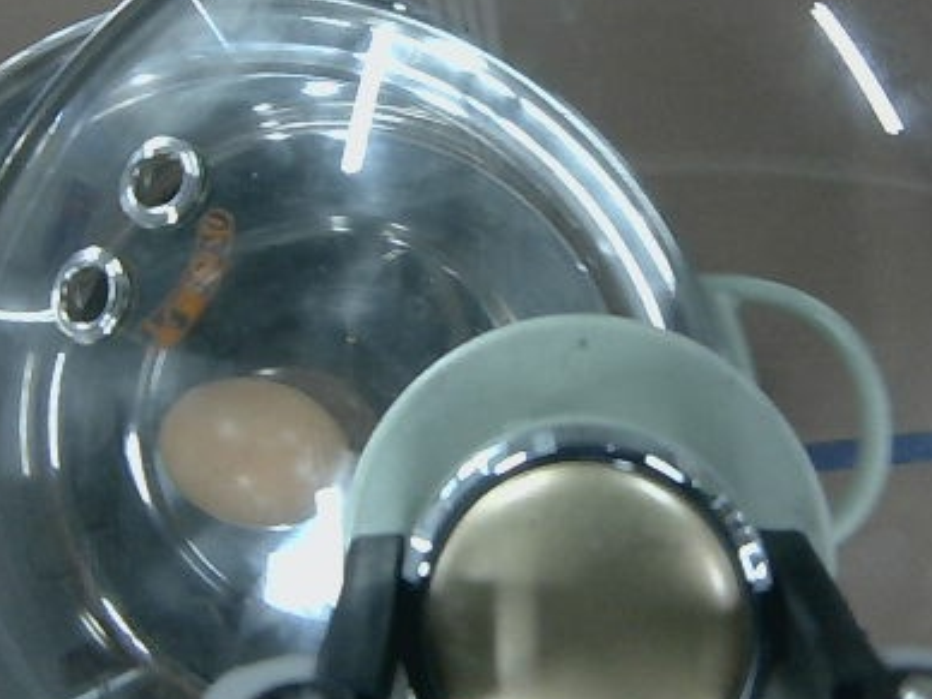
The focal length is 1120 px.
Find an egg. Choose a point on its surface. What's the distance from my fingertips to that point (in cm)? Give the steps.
Where the fingertips would meet: at (574, 594), depth ≈ 16.0 cm
Egg: at (251, 445), depth ≈ 26.2 cm
Ahead = object depth - fingertip depth = 26.2 - 16.0 = 10.2 cm
Right of the fingertips ≈ -6.8 cm
Down from the fingertips ≈ 0.2 cm
Straight-line distance = √(ahead² + right² + down²) = √(10.2² + (-6.8)² + 0.2²) = 12.3 cm
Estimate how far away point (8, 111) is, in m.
0.323
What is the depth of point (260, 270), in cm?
25.3
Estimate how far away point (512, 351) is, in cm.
16.3
